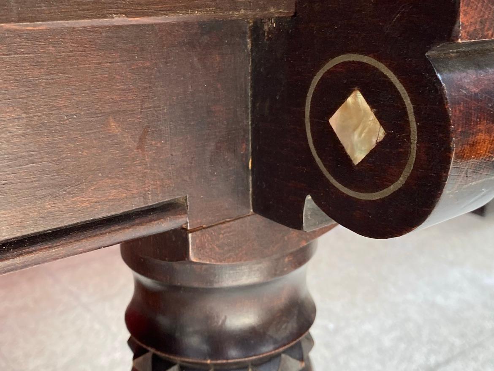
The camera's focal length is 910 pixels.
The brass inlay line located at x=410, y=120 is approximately 2.6 inches in width.
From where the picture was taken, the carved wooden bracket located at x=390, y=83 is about 15.9 inches away.
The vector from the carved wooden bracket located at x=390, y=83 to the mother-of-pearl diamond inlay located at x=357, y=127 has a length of 1.2 inches.
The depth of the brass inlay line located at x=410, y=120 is 15.6 inches.
